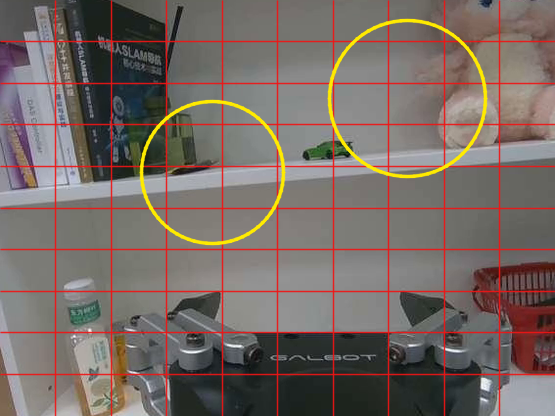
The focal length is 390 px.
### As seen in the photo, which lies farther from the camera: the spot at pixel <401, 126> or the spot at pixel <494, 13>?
The spot at pixel <401, 126>

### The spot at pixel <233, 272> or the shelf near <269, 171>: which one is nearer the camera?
The shelf near <269, 171>

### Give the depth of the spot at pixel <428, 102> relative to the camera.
~25.7 inches

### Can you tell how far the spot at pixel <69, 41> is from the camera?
~20.5 inches

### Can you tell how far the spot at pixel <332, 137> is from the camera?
~26.8 inches

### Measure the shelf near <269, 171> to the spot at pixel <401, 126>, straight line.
~12.4 inches

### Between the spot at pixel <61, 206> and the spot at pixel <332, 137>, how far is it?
~19.2 inches

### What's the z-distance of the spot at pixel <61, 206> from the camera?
~26.7 inches

